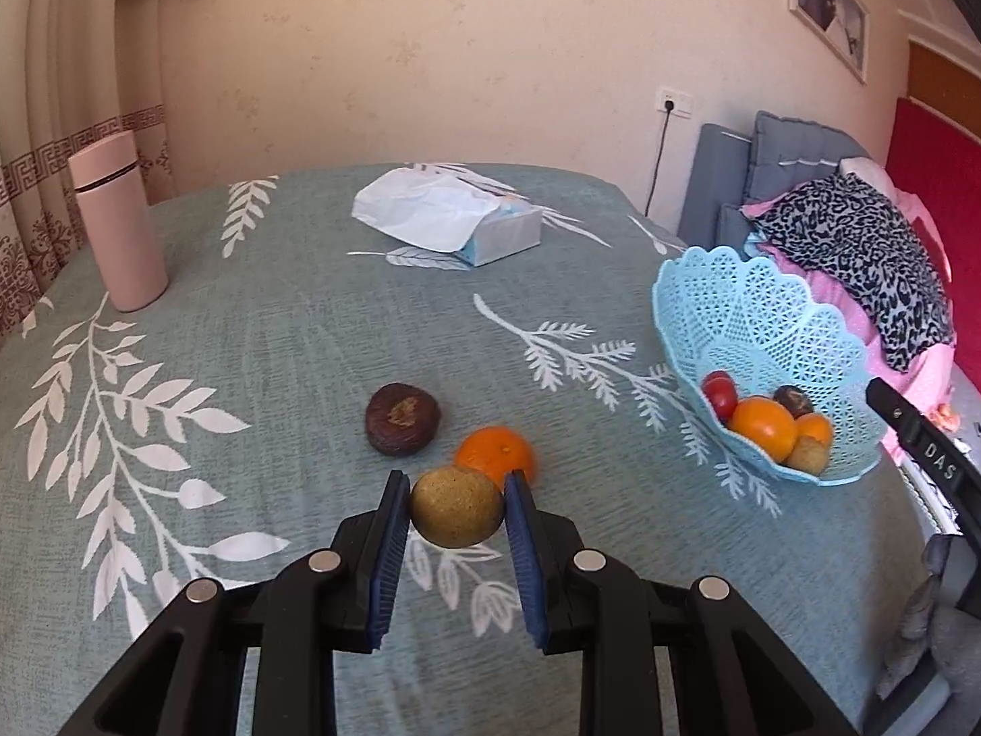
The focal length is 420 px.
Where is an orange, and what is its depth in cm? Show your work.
Pixel: (495, 454)
Edge pixels: (466, 437), (536, 474)
Span in pixels = sqrt((536 - 466)^2 + (474 - 437)^2) = 79 px
Physical span: about 3.8 cm
Distance from the camera = focal length * physical span / span in pixels = 420 * 3.8 / 79 = 20.2 cm
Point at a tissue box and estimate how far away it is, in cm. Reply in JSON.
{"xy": [461, 218], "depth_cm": 32.8}
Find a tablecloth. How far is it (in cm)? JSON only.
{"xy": [299, 350], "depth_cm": 26.8}
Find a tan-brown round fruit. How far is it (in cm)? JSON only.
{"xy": [456, 506], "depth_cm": 11.3}
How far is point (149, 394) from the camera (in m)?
0.226
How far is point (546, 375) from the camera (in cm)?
26.8
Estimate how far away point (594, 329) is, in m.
0.310
